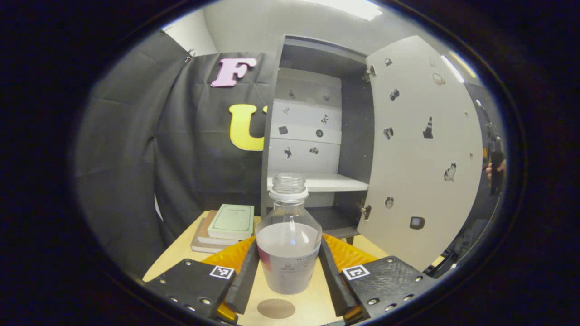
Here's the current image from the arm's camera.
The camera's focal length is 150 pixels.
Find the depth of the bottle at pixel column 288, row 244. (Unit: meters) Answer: 0.10 m.
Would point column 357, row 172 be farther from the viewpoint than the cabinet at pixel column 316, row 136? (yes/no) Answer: No.
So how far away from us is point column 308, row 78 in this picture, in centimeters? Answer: 66 cm.
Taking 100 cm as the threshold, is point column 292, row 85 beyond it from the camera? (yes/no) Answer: No.
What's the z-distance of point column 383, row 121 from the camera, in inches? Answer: 15 in.
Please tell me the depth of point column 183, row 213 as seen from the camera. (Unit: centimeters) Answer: 73 cm.
